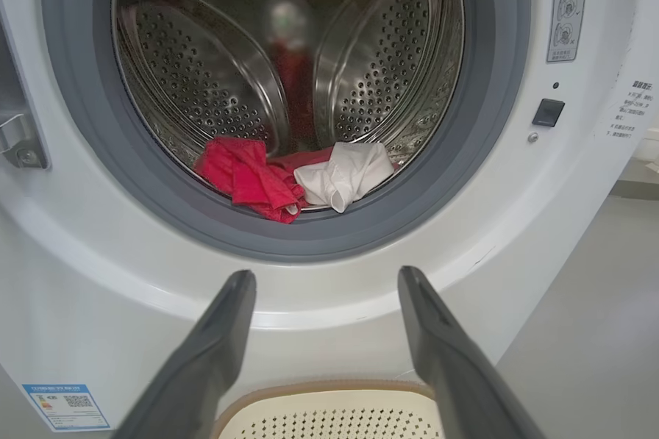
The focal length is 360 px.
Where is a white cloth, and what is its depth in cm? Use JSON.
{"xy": [336, 180], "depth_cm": 40.2}
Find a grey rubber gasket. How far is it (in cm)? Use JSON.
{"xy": [329, 235], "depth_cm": 35.9}
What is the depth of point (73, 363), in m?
0.39
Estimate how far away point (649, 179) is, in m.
1.22
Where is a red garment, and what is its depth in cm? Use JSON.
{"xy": [258, 181], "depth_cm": 38.6}
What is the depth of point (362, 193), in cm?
39.9
